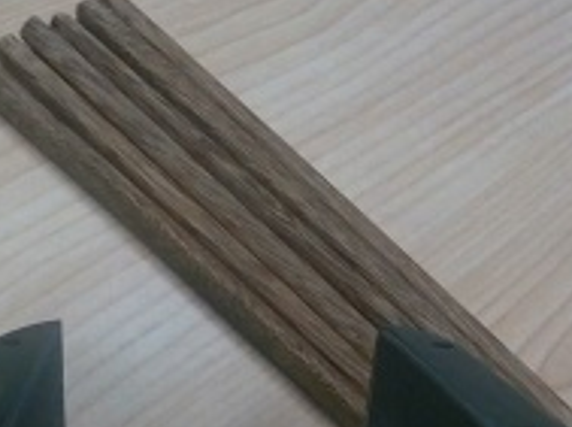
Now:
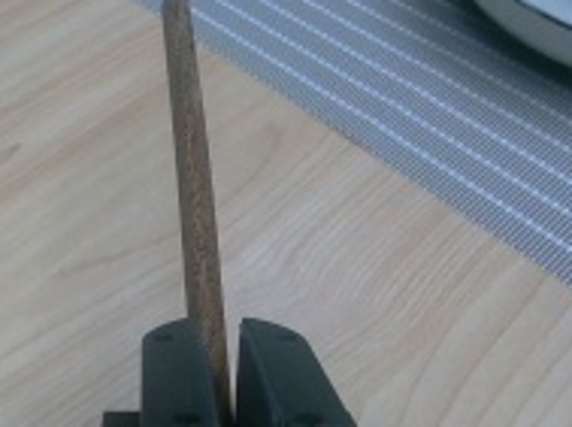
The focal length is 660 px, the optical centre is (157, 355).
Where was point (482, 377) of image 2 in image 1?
out of view
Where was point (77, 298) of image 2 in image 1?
out of view
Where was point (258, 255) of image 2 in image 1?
out of view
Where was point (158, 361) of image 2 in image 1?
on the gripper
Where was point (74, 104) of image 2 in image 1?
out of view
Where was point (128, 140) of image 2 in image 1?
out of view
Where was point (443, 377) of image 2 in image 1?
out of view
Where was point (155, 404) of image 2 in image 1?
on the gripper
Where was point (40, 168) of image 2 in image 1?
out of view
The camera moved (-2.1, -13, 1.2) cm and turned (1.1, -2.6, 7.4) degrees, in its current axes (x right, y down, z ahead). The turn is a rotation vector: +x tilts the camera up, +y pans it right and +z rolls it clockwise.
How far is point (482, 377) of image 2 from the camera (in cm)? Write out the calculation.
Match in image 1: out of view, so can't triangulate
Depth by eye ≈ 18.8 cm
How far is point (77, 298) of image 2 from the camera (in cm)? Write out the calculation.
Match in image 1: out of view, so can't triangulate
Depth by eye ≈ 20.7 cm
